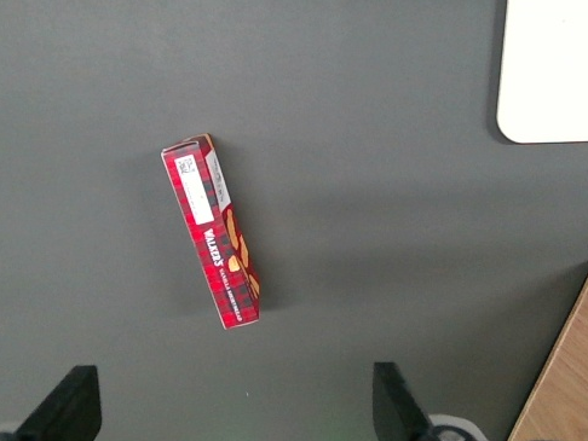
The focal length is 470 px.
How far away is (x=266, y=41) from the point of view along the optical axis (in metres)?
0.540

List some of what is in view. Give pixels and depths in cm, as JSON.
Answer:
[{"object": "tray", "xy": [578, 29], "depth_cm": 54.7}, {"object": "red cookie box", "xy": [213, 230], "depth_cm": 50.6}]

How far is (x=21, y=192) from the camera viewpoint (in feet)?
1.905

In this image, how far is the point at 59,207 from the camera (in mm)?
588

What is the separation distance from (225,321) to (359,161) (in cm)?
25.2

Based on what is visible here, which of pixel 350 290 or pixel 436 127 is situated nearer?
pixel 436 127

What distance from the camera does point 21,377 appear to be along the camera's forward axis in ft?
2.159

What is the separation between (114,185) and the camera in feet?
1.910

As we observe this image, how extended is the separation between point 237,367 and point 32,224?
0.340 metres

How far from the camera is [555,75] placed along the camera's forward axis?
1.837 feet

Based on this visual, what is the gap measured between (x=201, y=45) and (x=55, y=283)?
37.0 centimetres

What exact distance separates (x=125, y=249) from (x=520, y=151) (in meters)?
0.514

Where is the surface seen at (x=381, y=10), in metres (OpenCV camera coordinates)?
(0.099, -0.239, 0.536)

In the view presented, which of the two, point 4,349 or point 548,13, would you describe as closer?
point 548,13

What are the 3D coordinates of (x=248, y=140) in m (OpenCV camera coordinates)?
(-0.056, -0.098, 0.572)

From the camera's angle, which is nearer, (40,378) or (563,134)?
(563,134)

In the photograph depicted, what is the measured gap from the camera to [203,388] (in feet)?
2.200

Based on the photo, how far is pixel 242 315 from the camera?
53.7 cm
